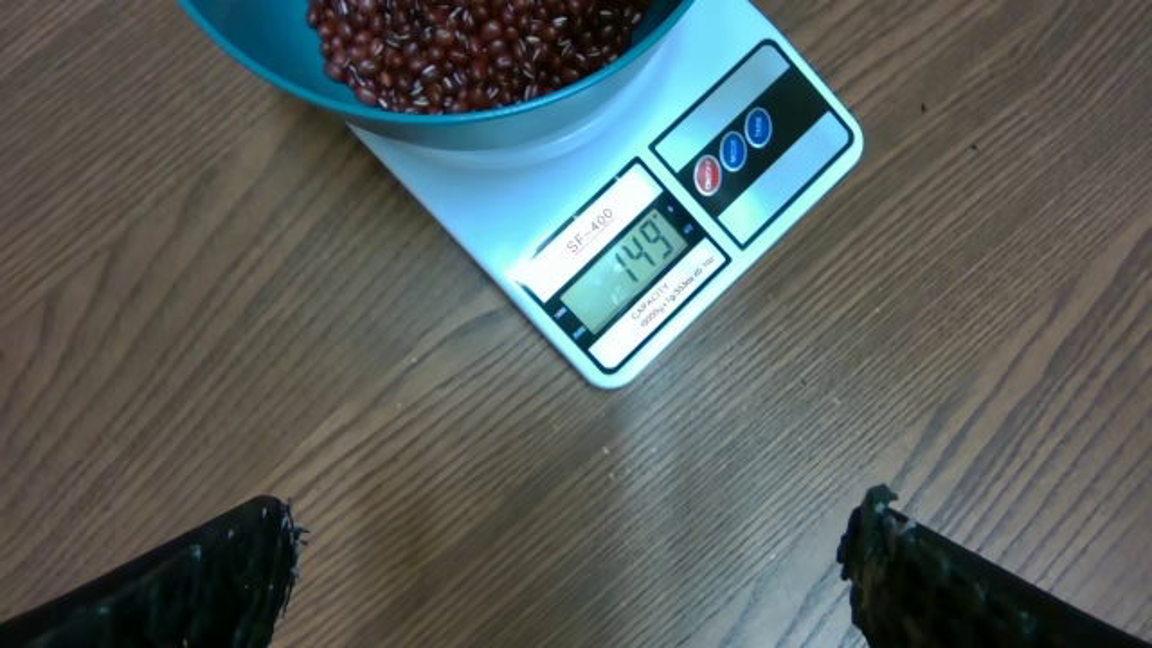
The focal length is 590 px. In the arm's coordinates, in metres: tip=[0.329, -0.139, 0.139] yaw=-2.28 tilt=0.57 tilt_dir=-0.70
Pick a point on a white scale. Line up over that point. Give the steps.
White scale: at (614, 218)
Spot straight below the gripper: (578, 448)
Error right in the image ≈ 0.013 m
Error up in the image ≈ 0.090 m
Image right, in the arm's axes = (cos(yaw), sin(yaw)) = (cos(-2.28), sin(-2.28)) = (-0.651, -0.759)
Image up, in the arm's axes = (-sin(yaw), cos(yaw)) = (0.759, -0.651)
Move = error right · image right + error up · image up = 0.013 · (-0.651, -0.759) + 0.090 · (0.759, -0.651) = (0.060, -0.068) m
New position = tip + move = (0.329, -0.139) + (0.060, -0.068) = (0.389, -0.207) m
Distance to move = √(0.060² + (-0.068)²) = 0.091 m
Lined up before the move (within 0.02 m)? 0.091 ≥ 0.02, so no
